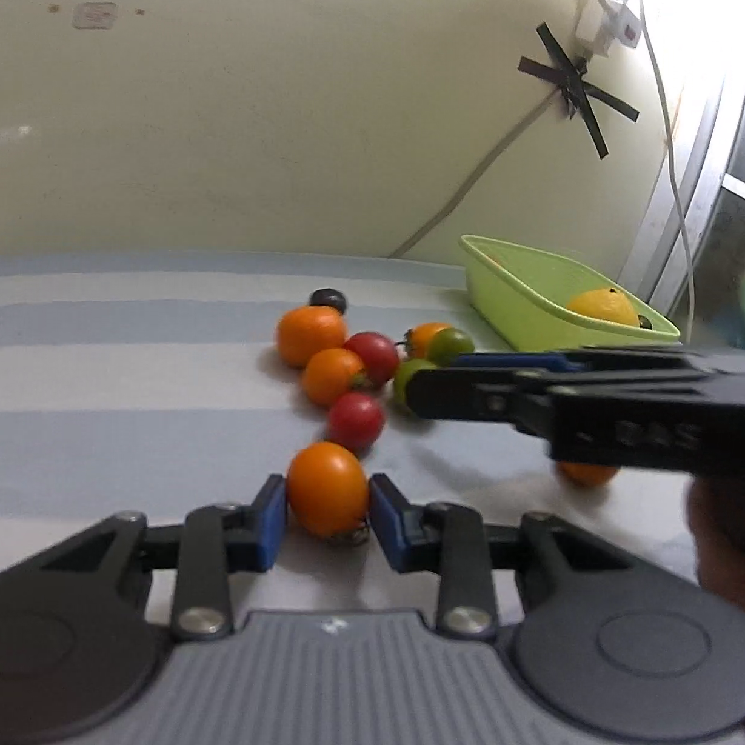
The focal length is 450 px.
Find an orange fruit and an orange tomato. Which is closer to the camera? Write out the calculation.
Orange fruit: at (325, 477), depth ~ 13.5 cm
Orange tomato: at (335, 370), depth ~ 21.3 cm
Comparison: 13.5 < 21.3
Closer: orange fruit
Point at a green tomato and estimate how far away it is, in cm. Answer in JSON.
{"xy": [450, 343], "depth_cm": 24.0}
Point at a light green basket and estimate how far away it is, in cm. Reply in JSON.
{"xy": [521, 288], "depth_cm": 28.5}
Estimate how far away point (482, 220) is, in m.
0.476
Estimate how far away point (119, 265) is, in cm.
33.0
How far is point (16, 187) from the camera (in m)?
0.293
